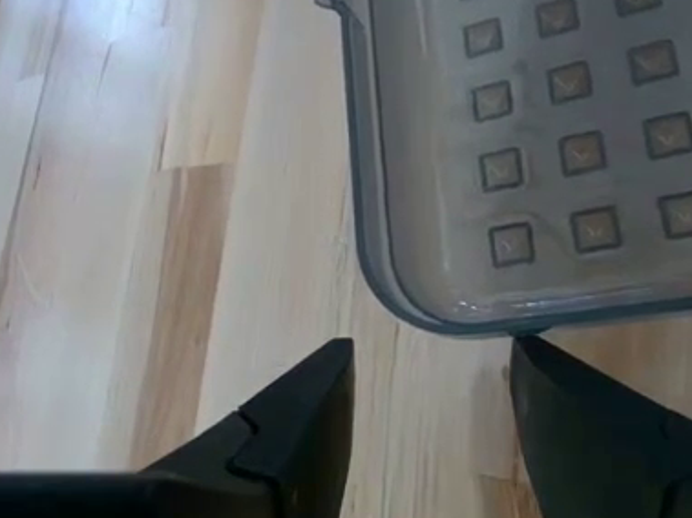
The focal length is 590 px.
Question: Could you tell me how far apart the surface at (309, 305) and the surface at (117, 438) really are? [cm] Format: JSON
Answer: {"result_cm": 8.6}

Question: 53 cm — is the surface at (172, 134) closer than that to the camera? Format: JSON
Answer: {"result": true}

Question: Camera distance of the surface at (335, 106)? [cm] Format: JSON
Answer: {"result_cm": 18.1}

